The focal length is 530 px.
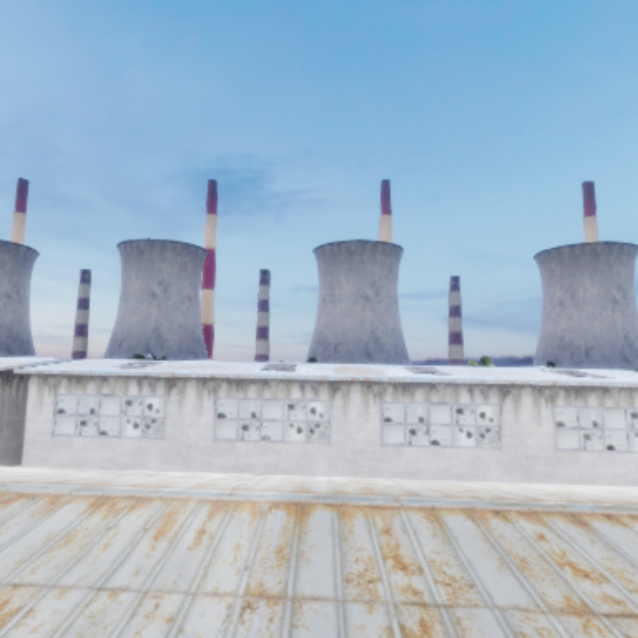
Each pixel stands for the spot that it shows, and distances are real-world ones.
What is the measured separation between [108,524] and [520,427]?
71.1 ft

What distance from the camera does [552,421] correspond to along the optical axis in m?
25.6

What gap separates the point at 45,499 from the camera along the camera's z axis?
8979mm

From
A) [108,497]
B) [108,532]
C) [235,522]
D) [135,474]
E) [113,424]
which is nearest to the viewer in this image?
[108,532]

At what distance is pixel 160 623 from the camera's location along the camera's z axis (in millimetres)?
5484

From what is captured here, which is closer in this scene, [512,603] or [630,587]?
[512,603]

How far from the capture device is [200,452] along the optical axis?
2538cm

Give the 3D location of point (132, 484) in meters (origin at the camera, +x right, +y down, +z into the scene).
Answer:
(-3.84, 3.42, 10.72)

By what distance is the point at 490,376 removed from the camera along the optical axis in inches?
1072

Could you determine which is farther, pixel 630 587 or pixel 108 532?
pixel 108 532

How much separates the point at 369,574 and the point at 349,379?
61.2 feet

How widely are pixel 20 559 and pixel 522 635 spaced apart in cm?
607

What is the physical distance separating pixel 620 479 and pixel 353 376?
13.0m

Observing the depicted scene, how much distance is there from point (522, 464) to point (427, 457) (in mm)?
4335

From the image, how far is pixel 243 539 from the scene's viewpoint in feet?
25.1

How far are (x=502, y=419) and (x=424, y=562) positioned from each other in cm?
1984

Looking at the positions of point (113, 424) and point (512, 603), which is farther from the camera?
point (113, 424)

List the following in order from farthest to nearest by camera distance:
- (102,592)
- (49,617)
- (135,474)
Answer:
(135,474)
(102,592)
(49,617)

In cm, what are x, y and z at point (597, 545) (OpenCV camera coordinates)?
(396, 327, 789)

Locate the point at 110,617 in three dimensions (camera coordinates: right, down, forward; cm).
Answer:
(-222, 318, 556)

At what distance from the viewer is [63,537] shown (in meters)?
7.48

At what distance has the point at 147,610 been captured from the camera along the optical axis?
5715 millimetres

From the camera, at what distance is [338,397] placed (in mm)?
25695
